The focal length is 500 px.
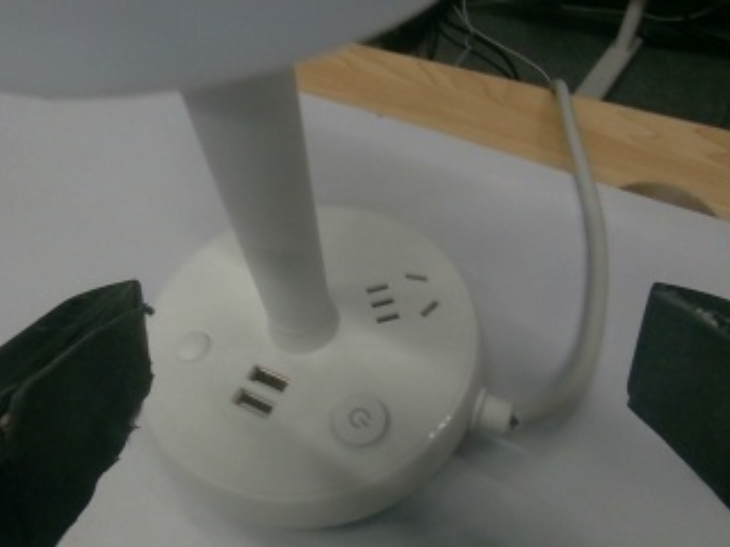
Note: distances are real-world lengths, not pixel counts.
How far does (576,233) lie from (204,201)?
0.180 meters

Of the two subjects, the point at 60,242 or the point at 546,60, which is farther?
the point at 546,60

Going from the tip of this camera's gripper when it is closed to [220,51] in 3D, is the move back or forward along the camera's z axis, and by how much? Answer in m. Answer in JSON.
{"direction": "back", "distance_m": 0.059}

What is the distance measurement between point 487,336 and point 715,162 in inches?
7.32

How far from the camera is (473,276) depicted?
213 mm

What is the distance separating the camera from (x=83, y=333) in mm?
68

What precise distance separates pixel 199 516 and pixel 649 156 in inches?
11.25

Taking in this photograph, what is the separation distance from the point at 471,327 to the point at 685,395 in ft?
0.283

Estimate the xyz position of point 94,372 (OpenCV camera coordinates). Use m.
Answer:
(-0.039, 0.014, 0.069)

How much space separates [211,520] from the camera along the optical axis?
0.158 m

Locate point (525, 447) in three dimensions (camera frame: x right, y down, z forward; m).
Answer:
(0.053, 0.058, 0.168)

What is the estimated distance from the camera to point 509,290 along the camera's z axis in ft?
0.682

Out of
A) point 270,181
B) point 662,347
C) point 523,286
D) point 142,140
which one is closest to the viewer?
point 662,347

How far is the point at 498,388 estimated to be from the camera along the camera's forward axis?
0.181 metres

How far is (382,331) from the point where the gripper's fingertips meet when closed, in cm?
5.3

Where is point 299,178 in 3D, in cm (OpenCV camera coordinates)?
(-1.5, -2.2, 11.3)

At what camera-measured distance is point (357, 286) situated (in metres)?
0.176

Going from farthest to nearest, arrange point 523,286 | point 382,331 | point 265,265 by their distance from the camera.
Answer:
point 523,286
point 382,331
point 265,265

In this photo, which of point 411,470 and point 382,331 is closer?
point 411,470

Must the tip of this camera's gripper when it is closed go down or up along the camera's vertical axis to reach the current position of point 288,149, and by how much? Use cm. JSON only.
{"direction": "up", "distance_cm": 3.3}

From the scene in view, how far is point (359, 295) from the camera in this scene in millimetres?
174

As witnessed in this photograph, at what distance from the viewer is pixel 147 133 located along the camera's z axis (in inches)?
11.49

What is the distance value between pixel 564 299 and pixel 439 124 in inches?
6.17

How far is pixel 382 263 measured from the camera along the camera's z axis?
0.182 m

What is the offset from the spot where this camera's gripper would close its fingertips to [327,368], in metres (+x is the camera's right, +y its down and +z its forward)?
(-0.014, 0.024, 0.044)

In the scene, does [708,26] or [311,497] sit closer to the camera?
[311,497]
